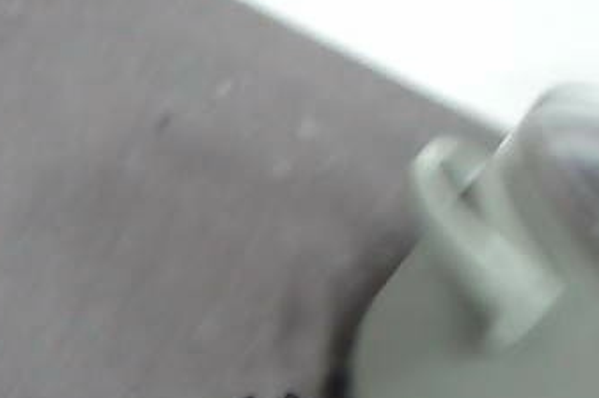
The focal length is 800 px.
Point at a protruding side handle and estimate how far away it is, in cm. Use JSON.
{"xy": [504, 283], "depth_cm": 23.5}
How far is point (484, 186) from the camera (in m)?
0.282
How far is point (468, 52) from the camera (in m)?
0.756
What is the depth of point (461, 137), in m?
0.711
